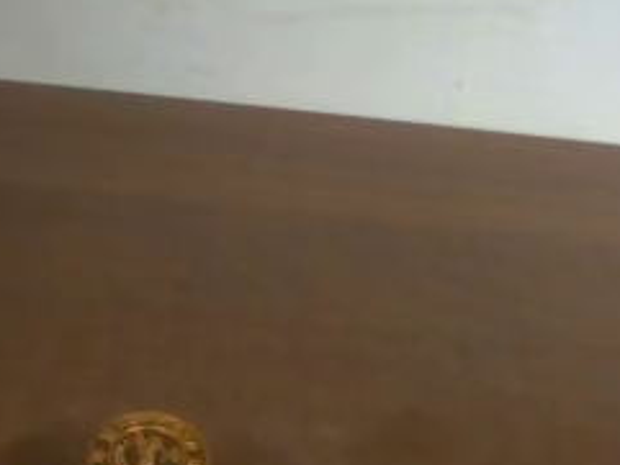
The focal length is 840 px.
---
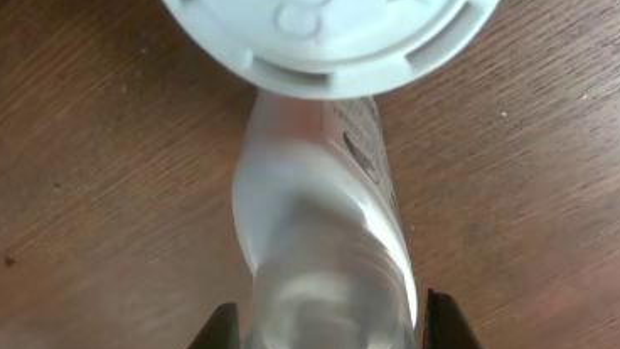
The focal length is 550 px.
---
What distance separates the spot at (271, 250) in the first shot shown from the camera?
46.0 centimetres.
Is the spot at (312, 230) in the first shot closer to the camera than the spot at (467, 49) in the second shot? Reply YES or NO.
NO.
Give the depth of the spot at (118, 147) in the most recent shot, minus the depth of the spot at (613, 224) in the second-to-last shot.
-32.7 centimetres.
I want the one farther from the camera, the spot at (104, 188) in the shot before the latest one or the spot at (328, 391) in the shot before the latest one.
The spot at (104, 188) in the shot before the latest one.
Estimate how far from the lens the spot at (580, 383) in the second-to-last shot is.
39.7 centimetres.
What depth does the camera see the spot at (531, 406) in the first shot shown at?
37.9 centimetres.
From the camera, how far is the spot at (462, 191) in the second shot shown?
21.6 centimetres.
